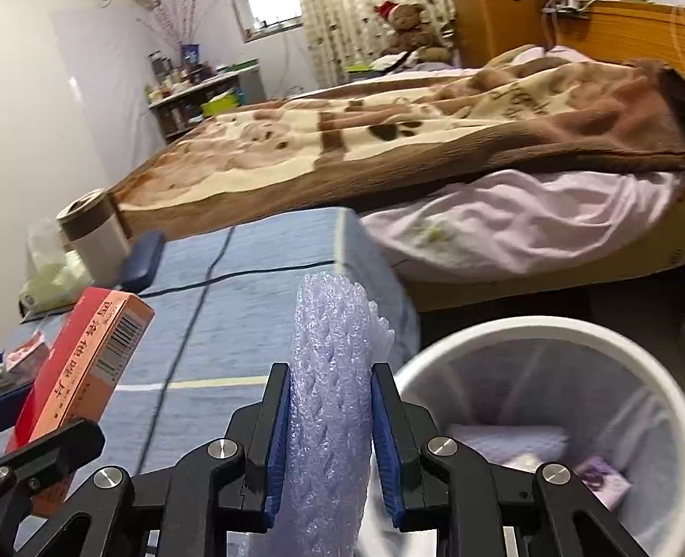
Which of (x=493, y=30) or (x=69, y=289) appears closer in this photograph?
(x=69, y=289)

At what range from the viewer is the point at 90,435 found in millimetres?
114

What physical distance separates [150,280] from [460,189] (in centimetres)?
48.7

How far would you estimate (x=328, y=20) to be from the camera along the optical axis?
2.107 metres

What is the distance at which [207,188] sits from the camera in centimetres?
84.8

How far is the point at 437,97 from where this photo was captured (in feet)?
3.337

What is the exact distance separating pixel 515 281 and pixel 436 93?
0.707 metres

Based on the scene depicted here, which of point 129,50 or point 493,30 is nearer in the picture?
point 493,30

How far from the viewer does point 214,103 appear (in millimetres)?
2128

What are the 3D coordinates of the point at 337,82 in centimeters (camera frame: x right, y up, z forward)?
(-2.0, 133.5, 235.5)

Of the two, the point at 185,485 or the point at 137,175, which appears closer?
the point at 185,485

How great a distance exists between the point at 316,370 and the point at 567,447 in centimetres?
29.9

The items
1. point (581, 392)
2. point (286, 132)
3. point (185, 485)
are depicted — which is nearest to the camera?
point (185, 485)

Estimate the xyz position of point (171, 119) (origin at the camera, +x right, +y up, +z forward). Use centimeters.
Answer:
(-115.4, 109.0, 224.5)

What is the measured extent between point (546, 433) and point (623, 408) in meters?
0.073

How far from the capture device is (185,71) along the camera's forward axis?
2.220 m

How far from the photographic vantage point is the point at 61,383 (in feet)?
0.399

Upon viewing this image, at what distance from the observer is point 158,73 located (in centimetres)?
218.5

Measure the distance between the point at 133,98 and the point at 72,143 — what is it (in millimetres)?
676

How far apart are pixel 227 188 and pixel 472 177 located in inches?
20.84

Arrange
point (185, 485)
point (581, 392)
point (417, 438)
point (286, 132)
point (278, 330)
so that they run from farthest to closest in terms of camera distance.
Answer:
point (286, 132) > point (278, 330) > point (581, 392) > point (417, 438) > point (185, 485)

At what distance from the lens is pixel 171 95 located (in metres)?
2.142

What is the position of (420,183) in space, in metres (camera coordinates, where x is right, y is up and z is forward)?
(0.128, 0.154, 0.598)
